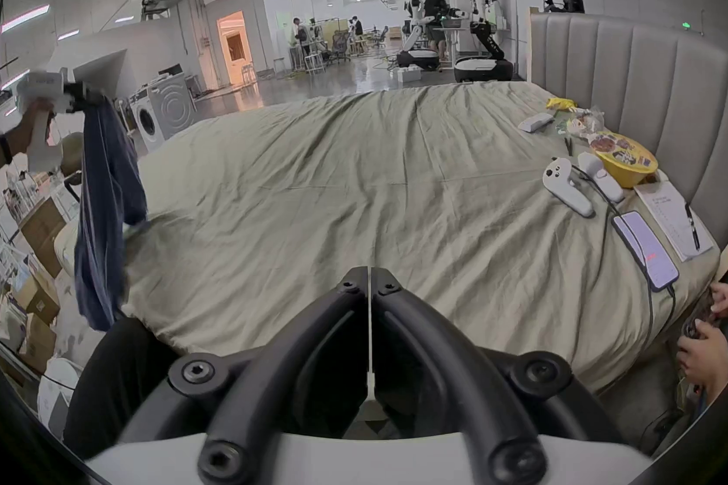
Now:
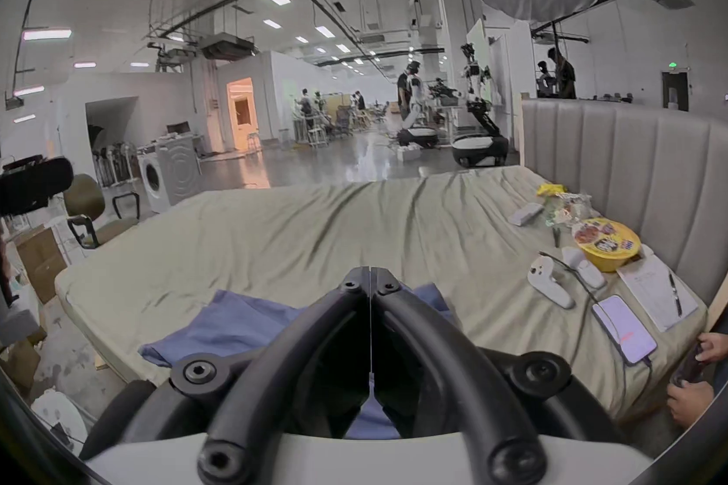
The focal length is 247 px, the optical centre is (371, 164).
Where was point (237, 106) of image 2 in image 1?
[229, 42]
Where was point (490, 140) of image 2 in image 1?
[494, 63]
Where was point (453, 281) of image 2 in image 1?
[461, 179]
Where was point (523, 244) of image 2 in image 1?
[535, 149]
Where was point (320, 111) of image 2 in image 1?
[316, 37]
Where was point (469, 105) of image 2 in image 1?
[473, 26]
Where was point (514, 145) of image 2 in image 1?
[519, 70]
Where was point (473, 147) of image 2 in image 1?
[476, 68]
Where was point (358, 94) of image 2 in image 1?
[355, 19]
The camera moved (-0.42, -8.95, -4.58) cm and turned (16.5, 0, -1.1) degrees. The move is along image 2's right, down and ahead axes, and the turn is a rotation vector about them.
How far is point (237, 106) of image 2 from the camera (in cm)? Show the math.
Same point in image 1: (229, 42)
Lens distortion: too large to triangulate
Depth by eye ~ 696.6 cm
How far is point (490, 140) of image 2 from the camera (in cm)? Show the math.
Same point in image 1: (494, 63)
Lens distortion: too large to triangulate
Depth by eye ~ 274.7 cm
